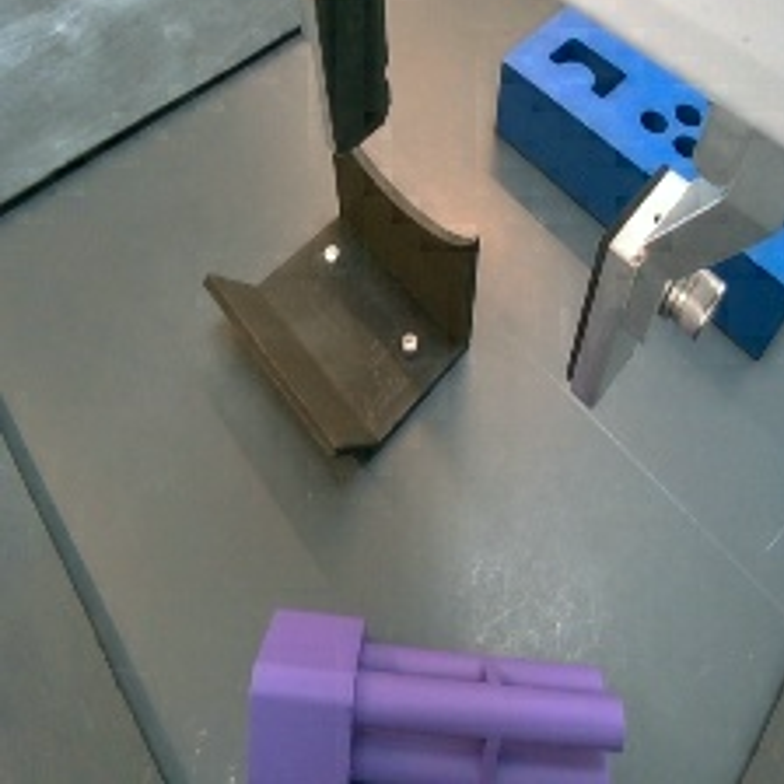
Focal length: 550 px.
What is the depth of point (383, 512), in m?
0.295
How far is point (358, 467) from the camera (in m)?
0.307
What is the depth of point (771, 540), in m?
0.292
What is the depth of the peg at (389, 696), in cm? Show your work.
Physical size: about 14.6 cm
Endpoints: (250, 696), (614, 696)
Size in the image = 614 - 250 = 364 px
Distance = focal length * physical size / size in the image = 550 * 14.6 / 364 = 22.1 cm
